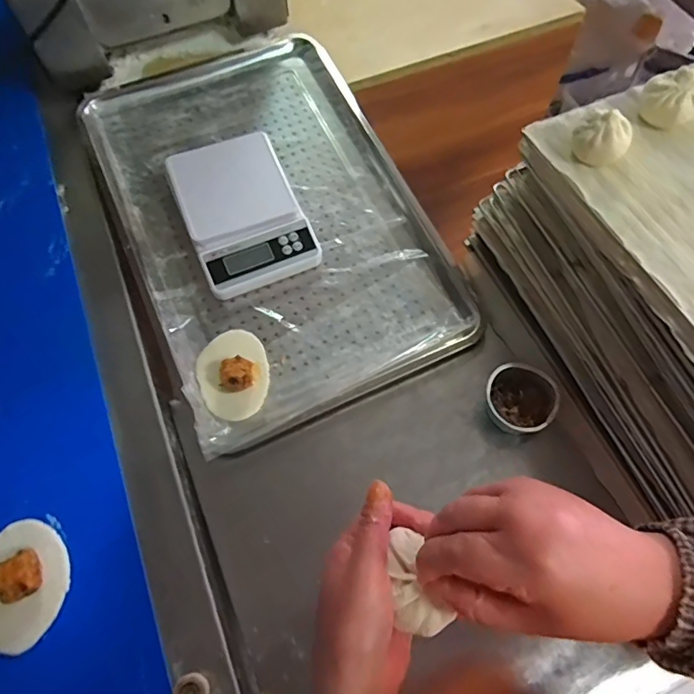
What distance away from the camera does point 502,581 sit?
0.24m

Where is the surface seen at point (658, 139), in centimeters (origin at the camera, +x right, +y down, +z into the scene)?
(32.6, -21.7, 52.3)

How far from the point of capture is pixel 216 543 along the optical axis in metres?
0.55

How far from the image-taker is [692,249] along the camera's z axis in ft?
1.53

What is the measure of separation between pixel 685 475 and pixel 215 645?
0.47 m

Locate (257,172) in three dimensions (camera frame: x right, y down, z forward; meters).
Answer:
(-0.125, -0.243, 0.697)

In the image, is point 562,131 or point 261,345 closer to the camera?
point 562,131

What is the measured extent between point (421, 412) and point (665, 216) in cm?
32.3

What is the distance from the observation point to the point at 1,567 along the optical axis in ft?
1.52

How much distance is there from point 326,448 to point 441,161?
0.74 m

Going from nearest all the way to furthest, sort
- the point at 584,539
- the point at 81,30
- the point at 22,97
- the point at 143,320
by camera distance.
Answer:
the point at 584,539
the point at 143,320
the point at 81,30
the point at 22,97

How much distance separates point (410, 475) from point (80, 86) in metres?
0.78

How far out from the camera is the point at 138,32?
2.539 ft

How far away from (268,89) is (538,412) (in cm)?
64.1

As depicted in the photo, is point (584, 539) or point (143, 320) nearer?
point (584, 539)

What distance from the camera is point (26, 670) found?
477 millimetres

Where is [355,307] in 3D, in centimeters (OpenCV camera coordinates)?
(1.1, -5.3, 66.8)

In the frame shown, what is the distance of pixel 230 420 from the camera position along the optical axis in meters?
0.60

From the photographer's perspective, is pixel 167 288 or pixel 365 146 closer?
pixel 167 288

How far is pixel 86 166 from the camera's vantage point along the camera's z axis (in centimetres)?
73.4

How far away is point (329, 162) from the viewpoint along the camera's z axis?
753 millimetres

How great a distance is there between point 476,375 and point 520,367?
5.8cm

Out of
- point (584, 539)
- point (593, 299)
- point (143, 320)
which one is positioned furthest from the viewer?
point (143, 320)
